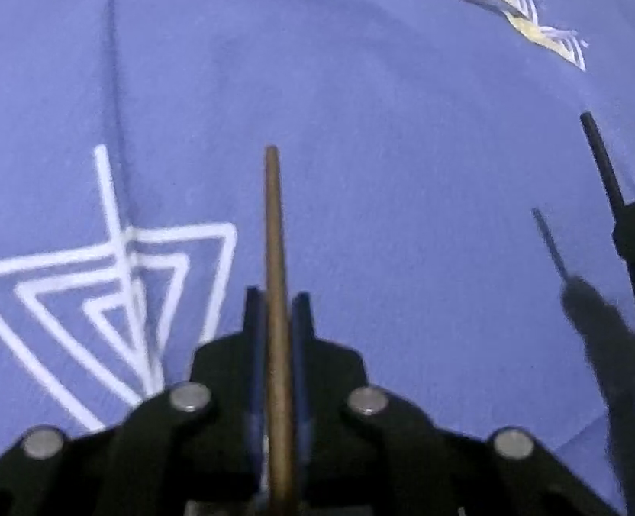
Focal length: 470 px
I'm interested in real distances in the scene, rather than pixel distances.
- point [225, 253] to point [322, 459] straight line: 7.5 cm
- d(point [11, 24], point [160, 127]): 8.5 cm
- point [11, 24] depth from viewpoint: 14.1 cm
- farther target (point [322, 459], point [478, 348]): point [478, 348]
